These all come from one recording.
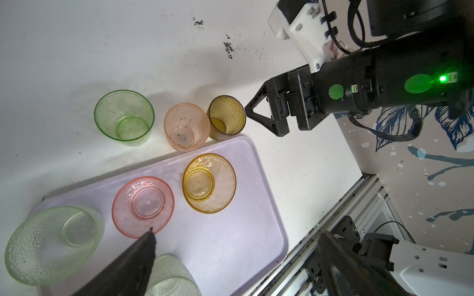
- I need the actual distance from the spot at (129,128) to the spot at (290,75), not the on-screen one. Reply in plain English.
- The distance is about 285 millimeters.
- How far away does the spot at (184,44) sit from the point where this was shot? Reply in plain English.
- Around 389 millimeters.
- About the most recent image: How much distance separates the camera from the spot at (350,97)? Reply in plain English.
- Somewhere near 171 millimeters.
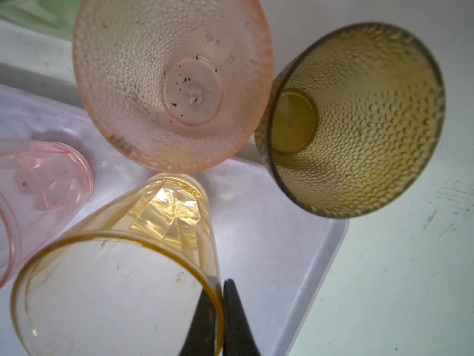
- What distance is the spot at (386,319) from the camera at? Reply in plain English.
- It's about 228 millimeters away.
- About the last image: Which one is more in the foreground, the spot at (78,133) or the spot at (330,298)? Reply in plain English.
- The spot at (78,133) is in front.
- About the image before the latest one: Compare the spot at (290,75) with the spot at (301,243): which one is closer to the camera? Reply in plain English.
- Closer: the spot at (290,75)
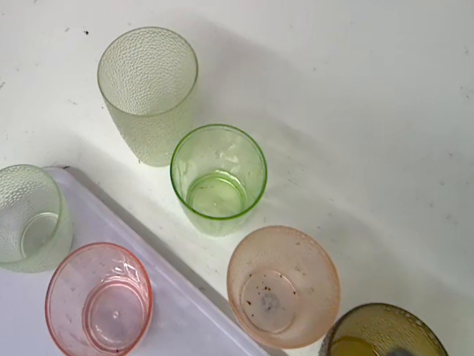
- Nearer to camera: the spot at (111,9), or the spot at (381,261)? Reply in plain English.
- The spot at (381,261) is nearer the lens.
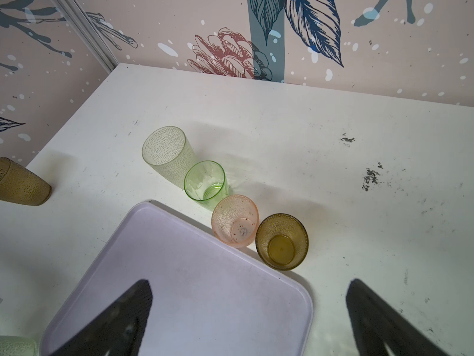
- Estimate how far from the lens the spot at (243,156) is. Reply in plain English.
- The depth is 448 millimeters.
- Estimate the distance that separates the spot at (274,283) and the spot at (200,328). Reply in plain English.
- 131 millimeters
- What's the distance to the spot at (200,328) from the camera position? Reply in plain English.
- 317 millimeters or so.
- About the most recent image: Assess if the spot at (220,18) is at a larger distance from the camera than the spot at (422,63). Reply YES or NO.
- YES
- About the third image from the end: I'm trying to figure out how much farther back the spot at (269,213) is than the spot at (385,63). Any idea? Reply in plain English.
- I'd say 85 millimeters.
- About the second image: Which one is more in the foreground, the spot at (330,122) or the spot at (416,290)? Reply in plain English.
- The spot at (330,122) is closer.
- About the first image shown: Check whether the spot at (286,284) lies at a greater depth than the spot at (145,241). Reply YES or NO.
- YES
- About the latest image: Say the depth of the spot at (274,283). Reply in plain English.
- Roughly 323 millimeters from the viewpoint.
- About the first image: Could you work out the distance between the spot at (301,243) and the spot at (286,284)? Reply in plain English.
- About 90 millimeters apart.
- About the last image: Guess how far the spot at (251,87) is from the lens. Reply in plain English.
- The depth is 544 millimeters.
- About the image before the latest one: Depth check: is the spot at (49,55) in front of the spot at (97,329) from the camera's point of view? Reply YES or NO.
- NO
